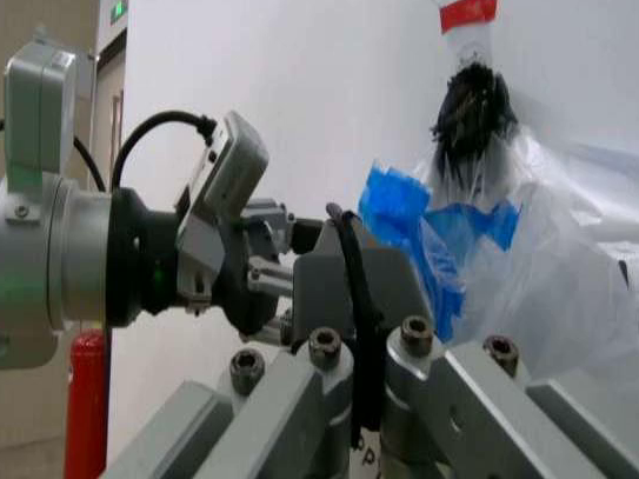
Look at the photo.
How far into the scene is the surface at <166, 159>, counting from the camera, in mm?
759 millimetres.

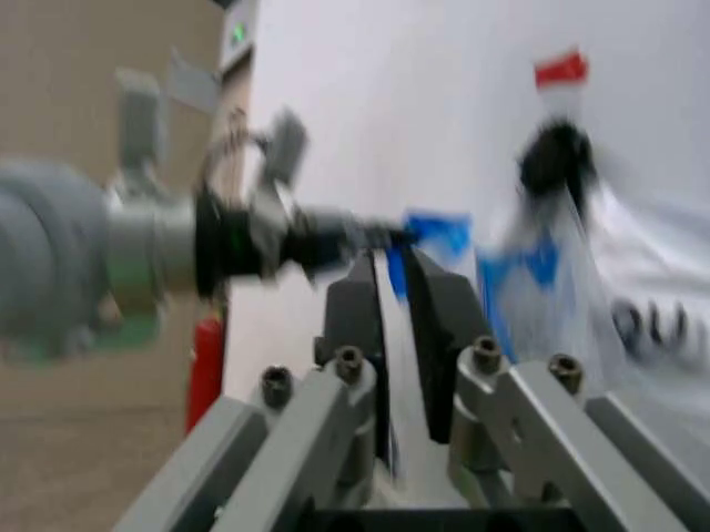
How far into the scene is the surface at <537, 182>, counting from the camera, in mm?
409 millimetres.

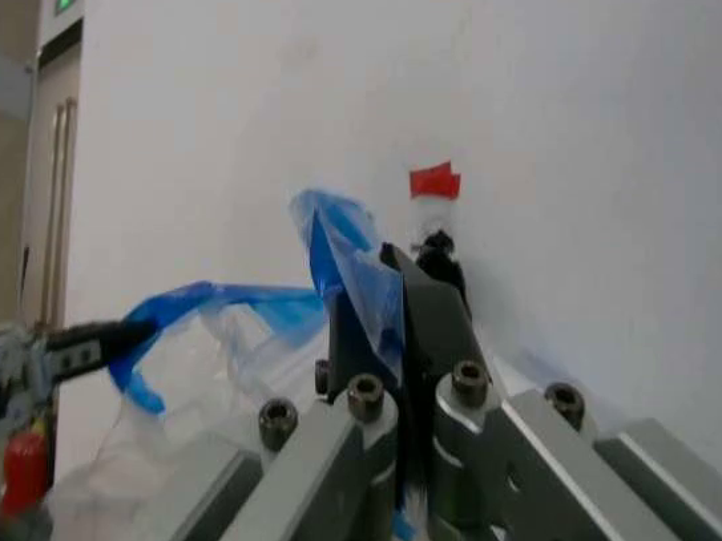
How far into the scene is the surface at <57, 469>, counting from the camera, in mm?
798 millimetres.

